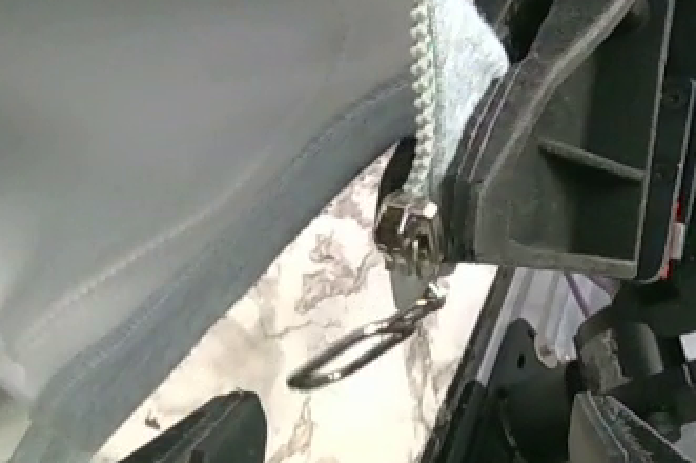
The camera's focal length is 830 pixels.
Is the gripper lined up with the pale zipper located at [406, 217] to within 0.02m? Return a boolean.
false
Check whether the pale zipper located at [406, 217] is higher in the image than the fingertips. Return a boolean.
true
